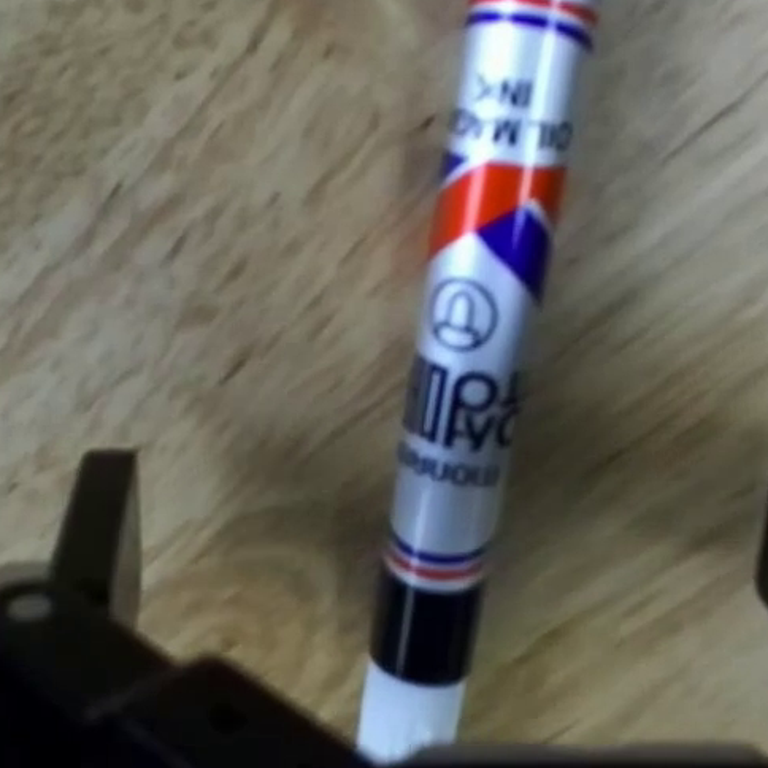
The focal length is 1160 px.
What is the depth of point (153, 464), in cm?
17.1
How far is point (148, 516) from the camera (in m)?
0.174
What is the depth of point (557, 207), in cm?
14.3
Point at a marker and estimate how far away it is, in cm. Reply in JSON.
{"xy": [491, 276], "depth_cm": 14.3}
